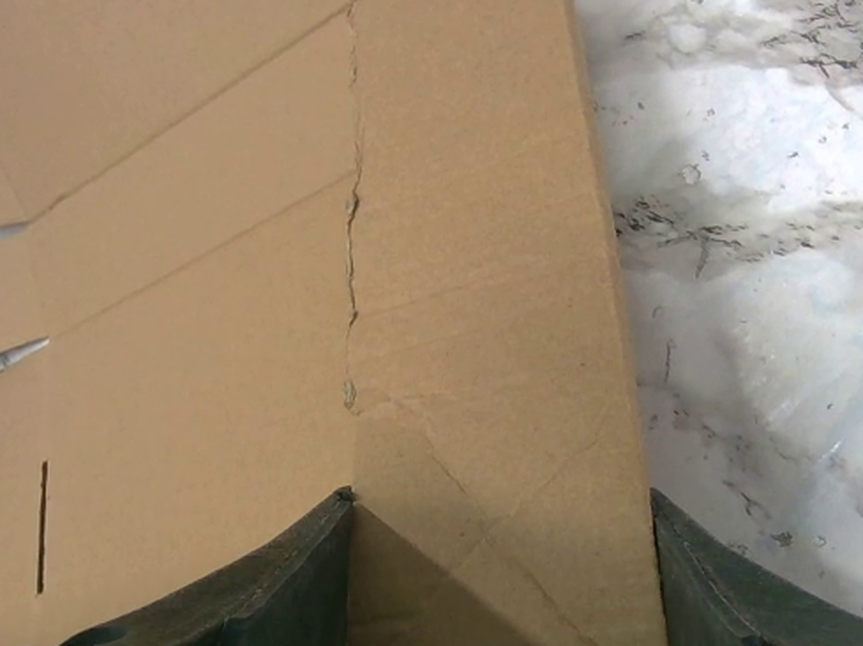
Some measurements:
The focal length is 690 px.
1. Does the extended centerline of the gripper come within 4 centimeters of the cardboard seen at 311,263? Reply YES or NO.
NO
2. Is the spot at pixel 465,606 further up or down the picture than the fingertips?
down
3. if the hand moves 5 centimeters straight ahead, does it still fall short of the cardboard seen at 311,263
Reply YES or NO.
YES
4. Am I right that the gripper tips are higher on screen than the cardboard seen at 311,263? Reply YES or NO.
NO
